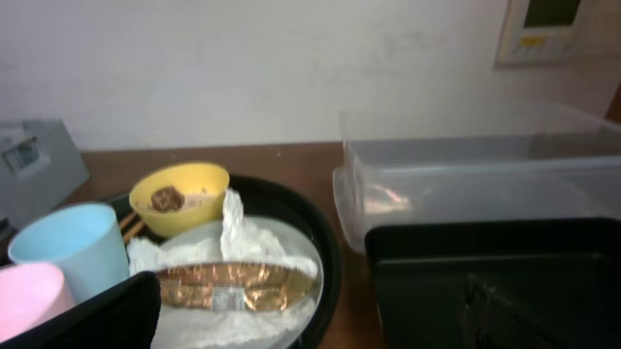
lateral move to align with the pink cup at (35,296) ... 20 centimeters left.
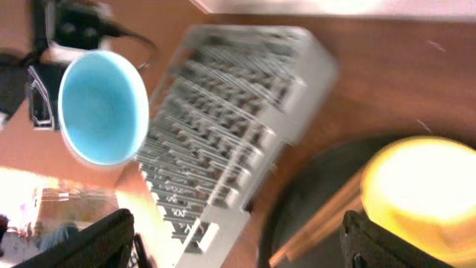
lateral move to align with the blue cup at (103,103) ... 14 centimeters left.
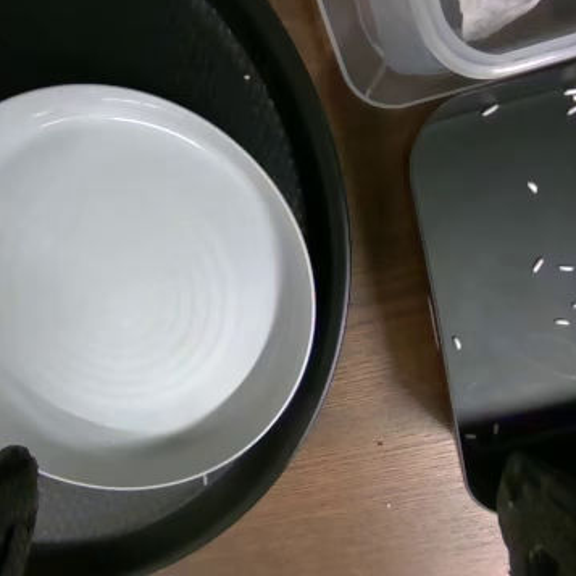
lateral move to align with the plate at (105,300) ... 8 centimeters left.
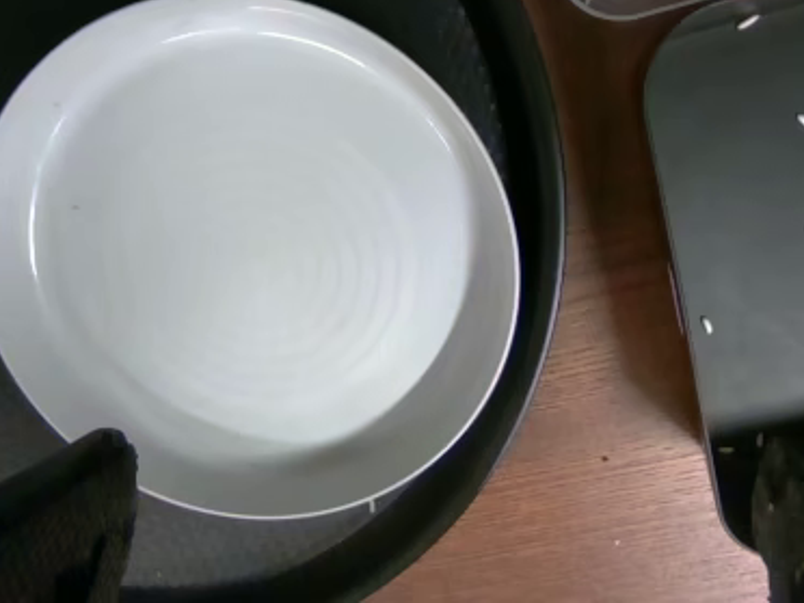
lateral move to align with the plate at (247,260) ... 7 centimeters left.
